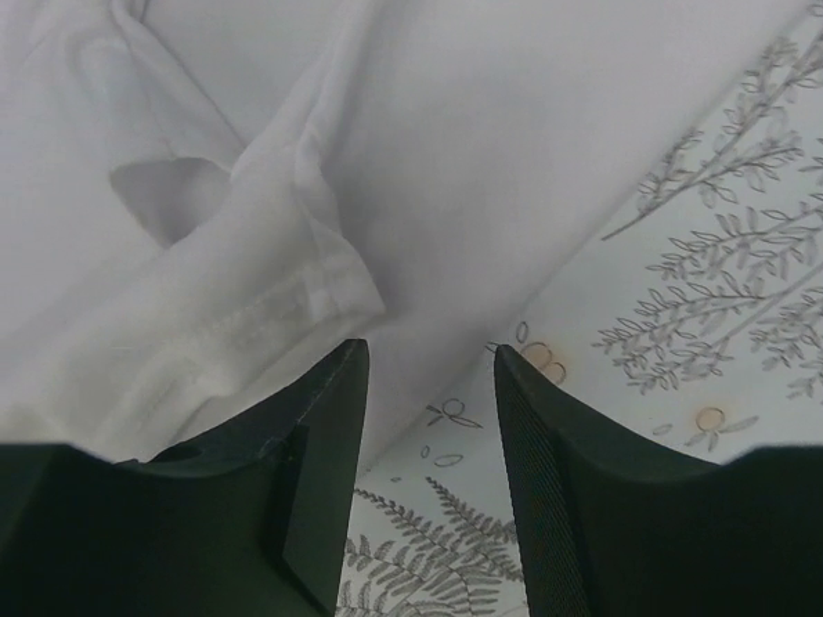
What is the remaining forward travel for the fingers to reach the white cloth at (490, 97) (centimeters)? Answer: 4.5 centimeters
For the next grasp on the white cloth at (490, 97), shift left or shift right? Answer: Right
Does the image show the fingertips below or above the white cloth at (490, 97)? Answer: Below
